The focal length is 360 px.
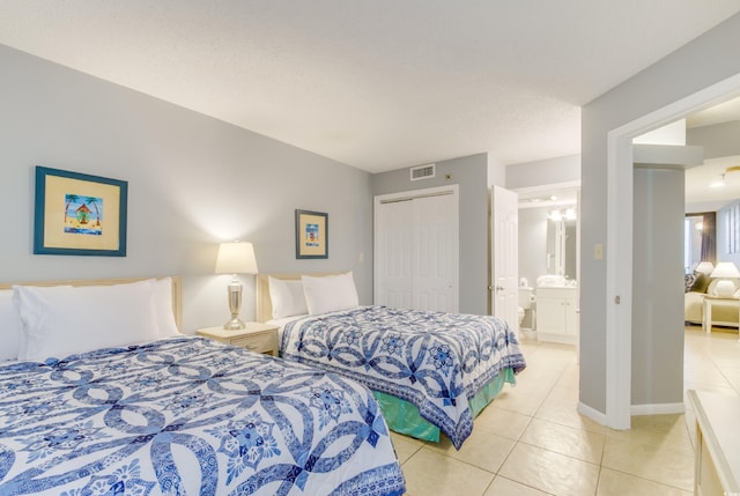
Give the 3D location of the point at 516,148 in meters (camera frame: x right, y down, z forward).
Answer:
(1.67, -1.14, 4.09)

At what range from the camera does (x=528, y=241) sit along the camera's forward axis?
5930 millimetres

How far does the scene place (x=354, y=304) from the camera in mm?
4051

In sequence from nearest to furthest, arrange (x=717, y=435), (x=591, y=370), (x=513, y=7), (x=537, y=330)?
(x=717, y=435), (x=513, y=7), (x=591, y=370), (x=537, y=330)

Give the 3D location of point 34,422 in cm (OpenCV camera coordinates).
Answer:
(-113, 58, 120)

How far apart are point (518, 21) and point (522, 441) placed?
261cm

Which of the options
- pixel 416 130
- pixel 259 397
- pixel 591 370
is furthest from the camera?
pixel 416 130

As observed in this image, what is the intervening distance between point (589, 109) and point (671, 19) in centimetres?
107

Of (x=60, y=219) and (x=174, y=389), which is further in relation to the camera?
(x=60, y=219)

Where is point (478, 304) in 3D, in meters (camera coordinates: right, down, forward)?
(1.30, 0.68, 4.29)

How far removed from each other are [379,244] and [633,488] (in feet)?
12.2

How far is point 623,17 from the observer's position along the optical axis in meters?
1.90

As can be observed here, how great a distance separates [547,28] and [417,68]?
0.79m

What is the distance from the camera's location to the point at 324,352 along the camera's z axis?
293 cm

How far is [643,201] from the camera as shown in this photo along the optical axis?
286cm

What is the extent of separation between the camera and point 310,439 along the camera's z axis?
1.31 meters

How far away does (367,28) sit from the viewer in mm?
1993

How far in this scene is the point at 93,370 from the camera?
176 cm

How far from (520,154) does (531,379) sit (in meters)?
2.56

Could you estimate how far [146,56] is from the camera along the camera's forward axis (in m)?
2.29

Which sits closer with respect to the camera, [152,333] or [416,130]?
[152,333]

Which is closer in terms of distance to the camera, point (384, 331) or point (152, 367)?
point (152, 367)

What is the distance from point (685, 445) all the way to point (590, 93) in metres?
2.56
